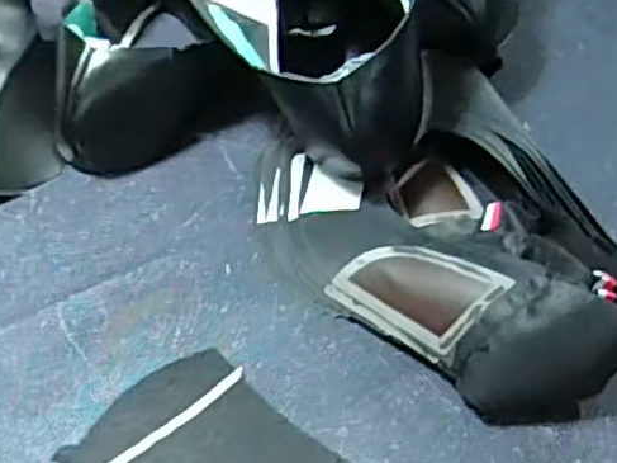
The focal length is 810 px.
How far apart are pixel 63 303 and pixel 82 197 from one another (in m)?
0.073

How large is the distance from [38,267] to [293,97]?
161mm

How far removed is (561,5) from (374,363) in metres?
0.315

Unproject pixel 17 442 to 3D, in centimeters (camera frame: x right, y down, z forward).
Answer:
(-12.7, 9.2, 37.8)

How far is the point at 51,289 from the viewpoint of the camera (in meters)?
0.433

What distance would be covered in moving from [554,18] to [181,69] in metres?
0.260

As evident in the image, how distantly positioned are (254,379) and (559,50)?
0.304m

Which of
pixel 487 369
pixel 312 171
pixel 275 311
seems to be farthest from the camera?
pixel 312 171

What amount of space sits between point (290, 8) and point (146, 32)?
0.341ft

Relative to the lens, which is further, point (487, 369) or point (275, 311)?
point (275, 311)

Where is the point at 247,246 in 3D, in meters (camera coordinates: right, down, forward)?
(-0.031, 0.008, 0.437)

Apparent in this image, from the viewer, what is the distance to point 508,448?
0.346m

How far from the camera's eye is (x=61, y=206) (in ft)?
1.536

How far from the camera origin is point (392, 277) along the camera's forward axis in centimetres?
37.4

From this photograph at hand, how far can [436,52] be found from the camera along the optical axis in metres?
0.449

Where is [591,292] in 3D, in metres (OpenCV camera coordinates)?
(0.115, 0.025, 0.321)

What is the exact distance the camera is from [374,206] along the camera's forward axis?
0.422 meters

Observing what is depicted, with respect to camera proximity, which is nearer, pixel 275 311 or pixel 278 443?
pixel 278 443

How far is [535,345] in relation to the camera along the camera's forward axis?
0.333m

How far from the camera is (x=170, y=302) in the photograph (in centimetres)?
41.9

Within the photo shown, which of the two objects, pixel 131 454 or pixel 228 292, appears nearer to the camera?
pixel 131 454

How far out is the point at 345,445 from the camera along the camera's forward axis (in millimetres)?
356

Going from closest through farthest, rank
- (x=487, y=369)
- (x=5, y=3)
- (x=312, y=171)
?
(x=487, y=369) < (x=312, y=171) < (x=5, y=3)
